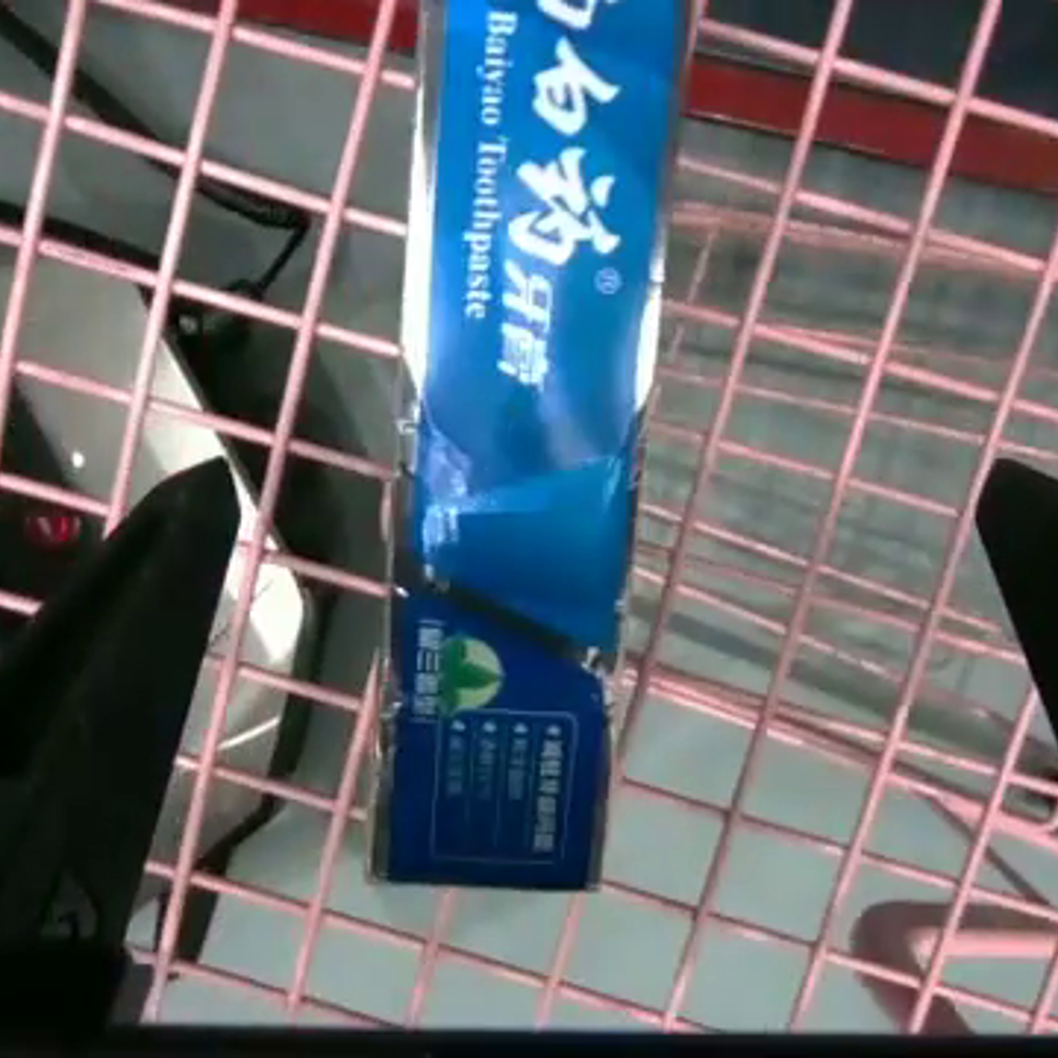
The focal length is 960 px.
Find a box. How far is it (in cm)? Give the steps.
Position in the image: (545, 383)
Edges: (403, 432), (635, 447)
Size in the image = √((635 - 403)² + (447 - 432)²) = 232 px
Real size ≈ 3.3 cm
Distance = focal length · real size / size in the image = 960 · 3.3 / 232 = 13.7 cm
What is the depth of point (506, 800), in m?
0.142
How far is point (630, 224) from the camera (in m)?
0.132
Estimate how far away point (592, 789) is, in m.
0.142
